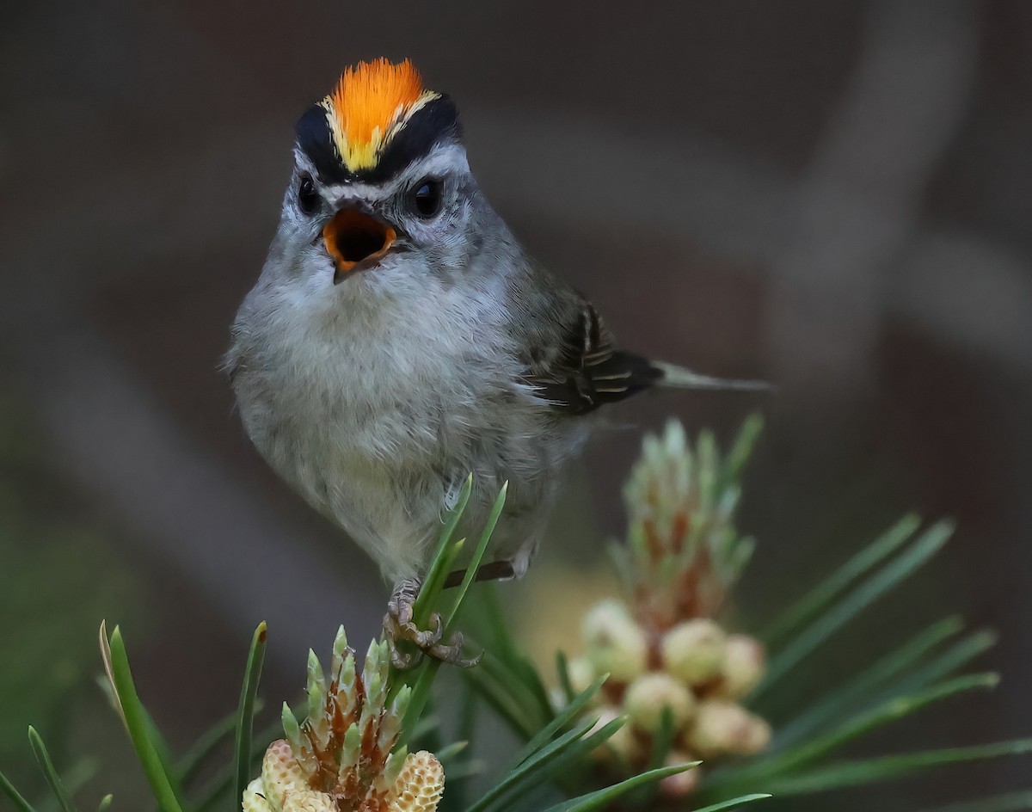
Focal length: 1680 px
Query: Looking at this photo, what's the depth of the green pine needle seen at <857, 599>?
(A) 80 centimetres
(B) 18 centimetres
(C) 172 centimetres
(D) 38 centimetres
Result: (B) 18 centimetres
